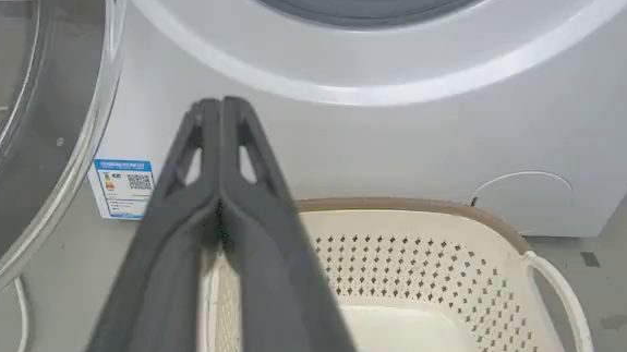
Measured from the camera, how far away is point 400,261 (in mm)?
619

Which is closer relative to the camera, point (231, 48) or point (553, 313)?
point (231, 48)

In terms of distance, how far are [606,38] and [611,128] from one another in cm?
11.3

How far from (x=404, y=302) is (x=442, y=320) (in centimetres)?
4.3

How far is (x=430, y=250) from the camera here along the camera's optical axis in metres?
0.603

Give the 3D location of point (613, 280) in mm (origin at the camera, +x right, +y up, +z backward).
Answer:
(347, -118, -707)

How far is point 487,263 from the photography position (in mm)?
580

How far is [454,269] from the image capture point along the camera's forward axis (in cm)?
61.2

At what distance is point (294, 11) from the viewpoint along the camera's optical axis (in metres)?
0.478

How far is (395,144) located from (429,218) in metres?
0.080

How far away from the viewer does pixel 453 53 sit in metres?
0.514

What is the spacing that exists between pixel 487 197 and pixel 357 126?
18.5cm

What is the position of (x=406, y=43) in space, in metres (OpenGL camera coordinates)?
(0.087, 0.124, -0.506)

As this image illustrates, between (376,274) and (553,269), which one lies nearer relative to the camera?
(553,269)

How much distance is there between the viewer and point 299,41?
1.641 feet

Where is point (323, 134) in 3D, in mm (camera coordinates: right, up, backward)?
(10, 43, -566)

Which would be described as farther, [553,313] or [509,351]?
[553,313]

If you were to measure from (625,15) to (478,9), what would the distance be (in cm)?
11.6

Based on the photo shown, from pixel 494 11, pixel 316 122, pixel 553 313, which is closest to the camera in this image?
pixel 494 11

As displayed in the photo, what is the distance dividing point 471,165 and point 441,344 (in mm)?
194

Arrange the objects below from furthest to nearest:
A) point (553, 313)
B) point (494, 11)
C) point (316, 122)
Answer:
point (553, 313), point (316, 122), point (494, 11)

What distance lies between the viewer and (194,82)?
0.511 meters

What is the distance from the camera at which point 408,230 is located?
1.921 feet
